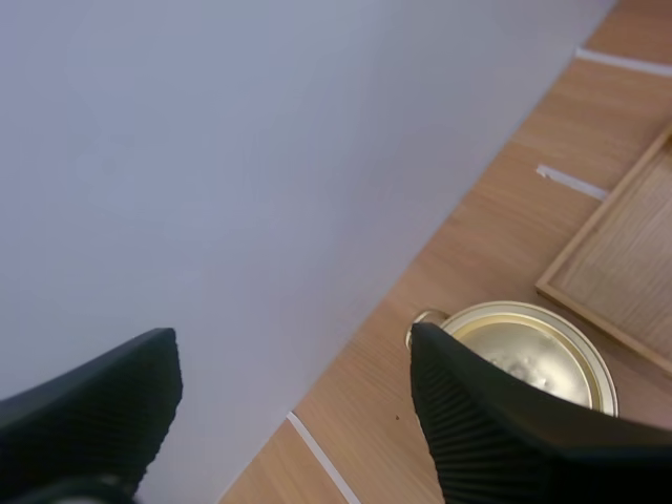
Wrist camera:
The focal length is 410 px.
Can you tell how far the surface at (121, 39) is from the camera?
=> Looks like 0.22 metres.
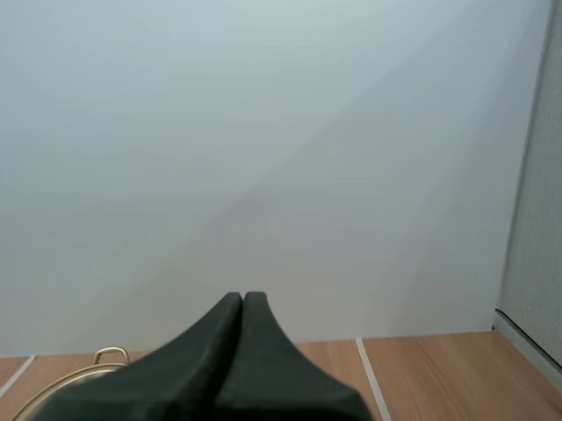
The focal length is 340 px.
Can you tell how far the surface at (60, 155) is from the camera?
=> Looks like 0.52 metres.
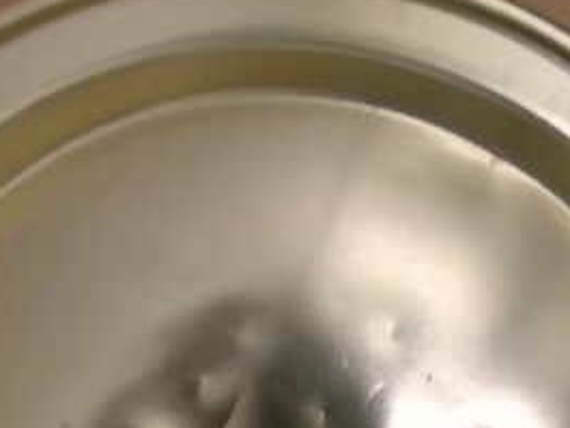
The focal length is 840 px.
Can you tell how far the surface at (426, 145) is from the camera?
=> Looks like 0.13 metres.
